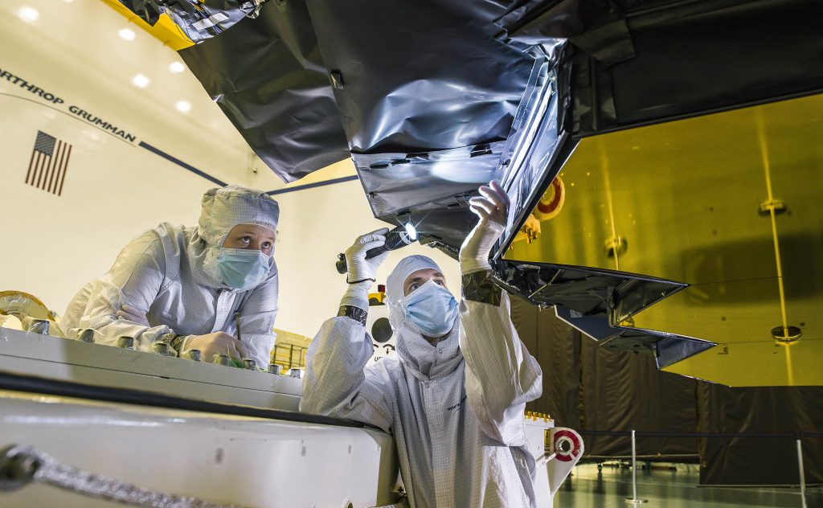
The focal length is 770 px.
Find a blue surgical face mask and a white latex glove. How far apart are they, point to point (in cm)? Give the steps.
Blue surgical face mask: at (431, 309), depth ≈ 213.6 cm
White latex glove: at (485, 227), depth ≈ 180.4 cm
Gap across the image ≈ 24.5 cm
Depth gap = 213.6 − 180.4 = 33.2 cm
Straight-line distance = √(gap across the image² + depth gap²) = √(24.5² + 33.2²) = 41.3 cm
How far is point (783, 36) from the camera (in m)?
1.259
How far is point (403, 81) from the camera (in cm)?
166.7
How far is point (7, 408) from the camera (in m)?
0.909
